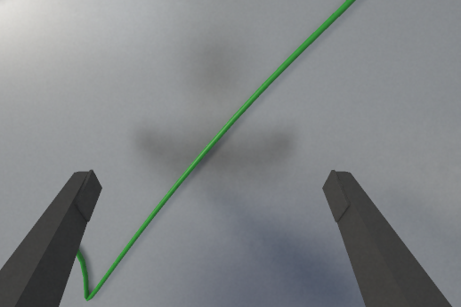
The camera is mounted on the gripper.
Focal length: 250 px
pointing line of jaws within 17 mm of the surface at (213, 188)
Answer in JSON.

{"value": false}

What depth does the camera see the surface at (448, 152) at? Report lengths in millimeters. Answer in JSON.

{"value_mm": 138}

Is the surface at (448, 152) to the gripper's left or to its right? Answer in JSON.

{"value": "right"}

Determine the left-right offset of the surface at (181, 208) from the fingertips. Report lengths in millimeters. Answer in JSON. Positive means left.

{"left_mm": 19}

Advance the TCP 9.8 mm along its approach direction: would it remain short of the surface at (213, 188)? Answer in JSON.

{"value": true}

